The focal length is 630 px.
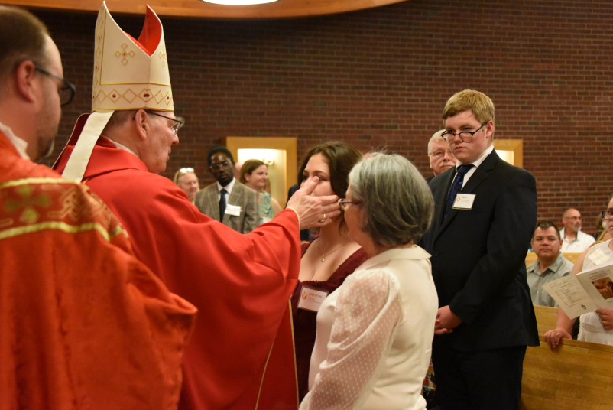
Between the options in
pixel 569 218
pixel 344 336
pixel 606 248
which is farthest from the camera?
pixel 569 218

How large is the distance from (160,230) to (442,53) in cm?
785

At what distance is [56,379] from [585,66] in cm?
980

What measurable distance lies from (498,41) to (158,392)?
8916 mm

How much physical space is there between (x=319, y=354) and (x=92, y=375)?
723mm

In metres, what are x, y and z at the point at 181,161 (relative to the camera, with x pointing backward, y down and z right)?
(-8.04, -0.55, -1.60)

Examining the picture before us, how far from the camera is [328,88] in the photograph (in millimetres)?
8509

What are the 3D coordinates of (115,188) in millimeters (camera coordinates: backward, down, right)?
(-1745, -46, -532)

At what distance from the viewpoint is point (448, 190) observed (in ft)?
8.90

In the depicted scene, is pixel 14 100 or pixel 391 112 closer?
pixel 14 100

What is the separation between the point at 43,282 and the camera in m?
1.05

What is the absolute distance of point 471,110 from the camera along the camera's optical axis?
2.60 metres

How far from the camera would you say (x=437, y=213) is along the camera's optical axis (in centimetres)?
268

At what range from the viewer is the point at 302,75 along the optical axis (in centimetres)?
841

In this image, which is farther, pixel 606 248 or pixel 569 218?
pixel 569 218

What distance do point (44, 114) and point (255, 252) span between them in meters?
0.82

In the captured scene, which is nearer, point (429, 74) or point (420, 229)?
point (420, 229)

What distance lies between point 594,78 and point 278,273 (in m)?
9.01

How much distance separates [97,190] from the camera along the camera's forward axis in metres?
1.75

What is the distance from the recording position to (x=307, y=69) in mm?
8419

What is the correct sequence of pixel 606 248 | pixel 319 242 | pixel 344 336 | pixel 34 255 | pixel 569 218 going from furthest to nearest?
pixel 569 218, pixel 606 248, pixel 319 242, pixel 344 336, pixel 34 255

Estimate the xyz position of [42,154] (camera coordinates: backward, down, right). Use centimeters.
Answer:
(-121, -10, -51)

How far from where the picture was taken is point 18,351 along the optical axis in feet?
3.47
